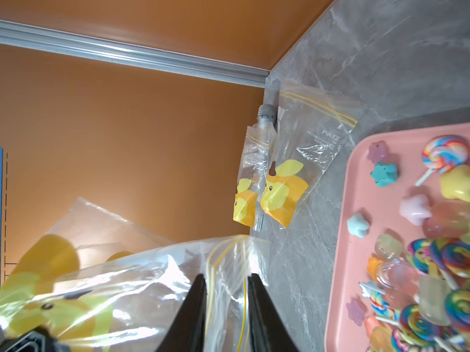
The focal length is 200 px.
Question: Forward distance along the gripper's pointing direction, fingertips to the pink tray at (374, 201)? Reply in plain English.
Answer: Along the gripper's pointing direction, the pink tray at (374, 201) lies ahead of the fingertips by 11.2 cm.

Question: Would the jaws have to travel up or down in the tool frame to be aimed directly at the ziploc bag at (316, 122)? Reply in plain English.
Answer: In the gripper frame, pointing straight at the ziploc bag at (316, 122) requires the gripper to move up.

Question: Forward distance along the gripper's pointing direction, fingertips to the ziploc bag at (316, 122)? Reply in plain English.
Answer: Along the gripper's pointing direction, the ziploc bag at (316, 122) lies ahead of the fingertips by 22.2 cm.

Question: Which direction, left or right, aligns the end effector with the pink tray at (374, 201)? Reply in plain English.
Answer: The pink tray at (374, 201) is positioned to the gripper's right.

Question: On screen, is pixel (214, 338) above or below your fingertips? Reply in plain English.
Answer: In the camera image, pixel (214, 338) is below the fingertips.

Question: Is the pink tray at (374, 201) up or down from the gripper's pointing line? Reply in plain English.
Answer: For pointing at the pink tray at (374, 201), the required vertical shift in the gripper's frame is down.

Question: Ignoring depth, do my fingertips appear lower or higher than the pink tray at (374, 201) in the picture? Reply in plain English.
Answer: The fingertips are lower in the picture.

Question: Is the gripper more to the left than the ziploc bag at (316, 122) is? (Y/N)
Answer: Y

